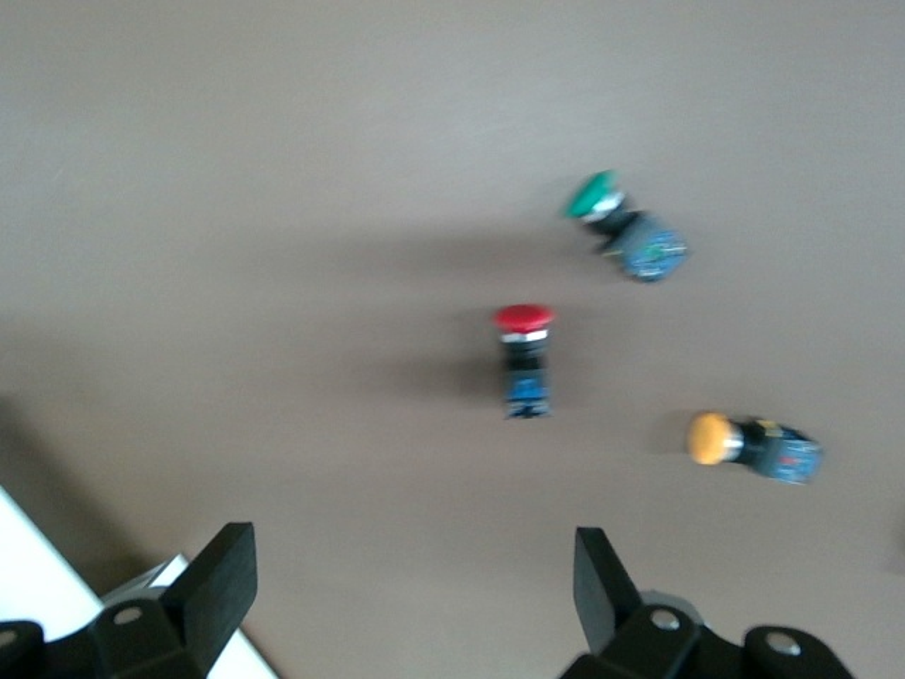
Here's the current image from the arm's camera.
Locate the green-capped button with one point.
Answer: (622, 227)
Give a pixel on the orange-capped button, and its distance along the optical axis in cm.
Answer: (748, 442), 39.6 centimetres
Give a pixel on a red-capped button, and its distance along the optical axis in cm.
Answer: (523, 361), 38.9 centimetres
